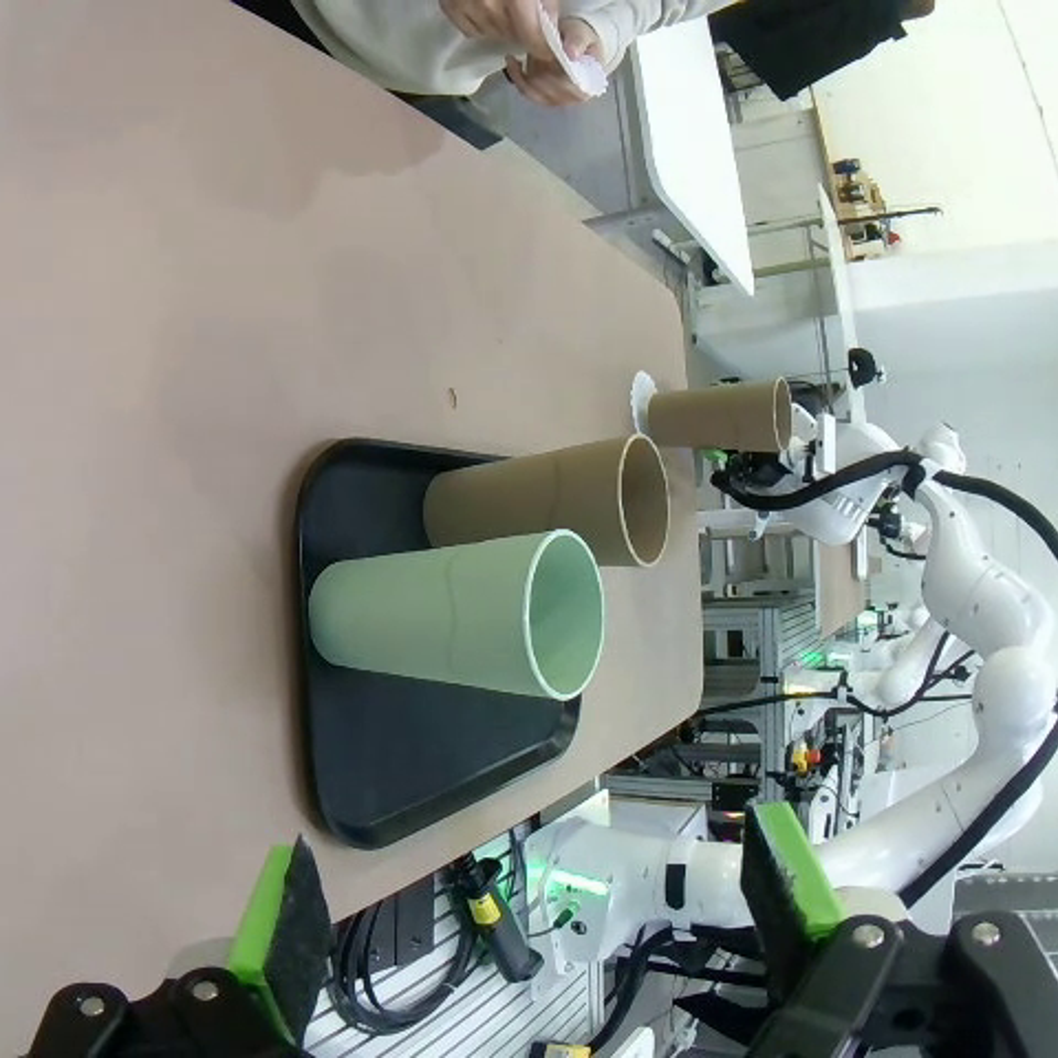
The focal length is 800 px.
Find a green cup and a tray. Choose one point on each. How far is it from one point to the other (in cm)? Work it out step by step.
Green cup: pixel (499, 616), depth ~ 37.8 cm
Tray: pixel (406, 750), depth ~ 53.5 cm
Gap across the image ~ 12.9 cm
Depth gap = 53.5 - 37.8 = 15.7 cm
Straight-line distance = sqrt(gap across the image**2 + depth gap**2) = sqrt(12.9**2 + 15.7**2) = 20.3 cm
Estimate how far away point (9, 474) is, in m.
0.31
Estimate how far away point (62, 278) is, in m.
0.33
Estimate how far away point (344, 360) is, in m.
0.51
